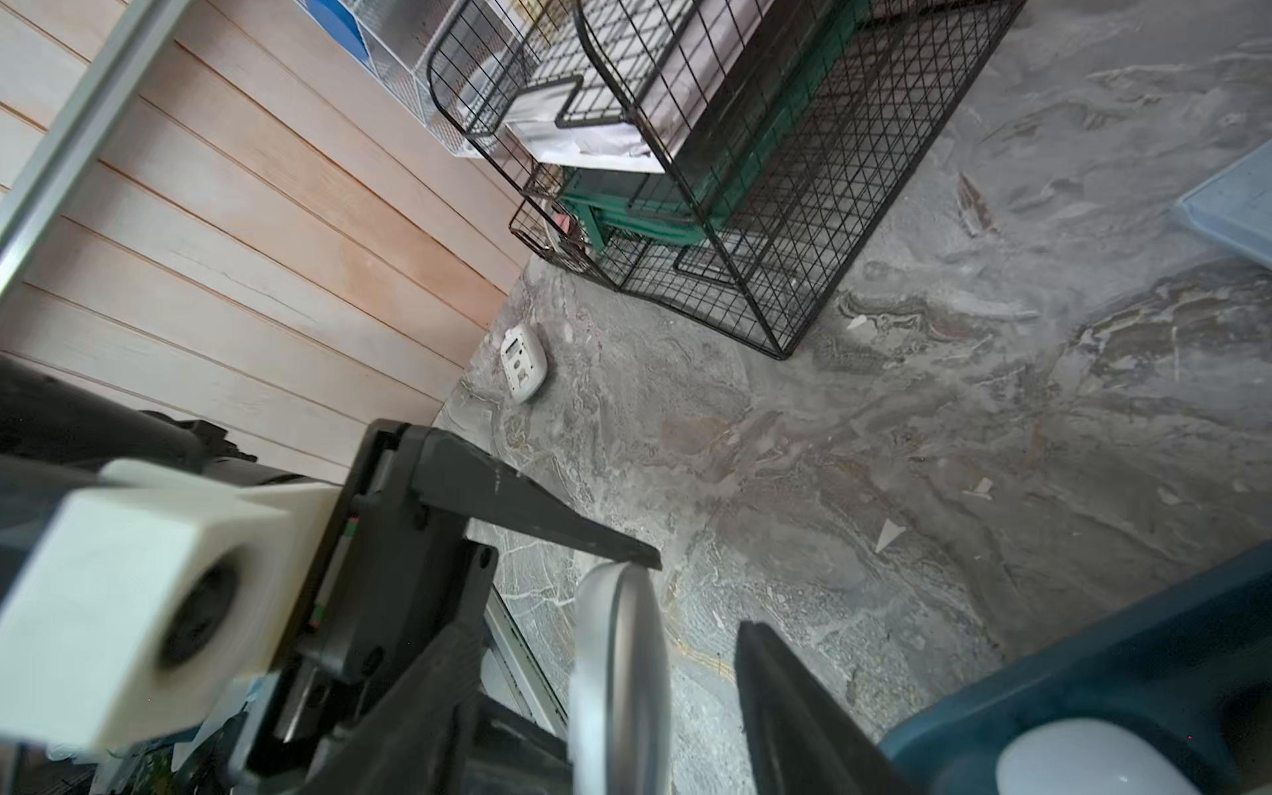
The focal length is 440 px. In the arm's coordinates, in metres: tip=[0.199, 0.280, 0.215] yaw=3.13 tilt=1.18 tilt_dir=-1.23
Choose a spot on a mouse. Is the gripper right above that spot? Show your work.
Mouse: pixel (620, 674)
Going straight down, the gripper lands at: (626, 647)
Error right in the image ≈ -0.002 m
Error up in the image ≈ -0.004 m
Image right, in the arm's axes = (cos(yaw), sin(yaw)) = (cos(3.13), sin(3.13)) = (-1.000, 0.012)
Image up, in the arm's axes = (-sin(yaw), cos(yaw)) = (-0.012, -1.000)
Move = error right · image right + error up · image up = -0.002 · (-1.000, 0.012) + (-0.004) · (-0.012, -1.000) = (0.002, 0.004) m
New position = tip + move = (0.199, 0.280) + (0.002, 0.004) = (0.201, 0.284) m
Length of the move = √(0.002² + 0.004²) = 0.004 m
Lined up (within 0.02 m)? 0.004 < 0.02, so yes
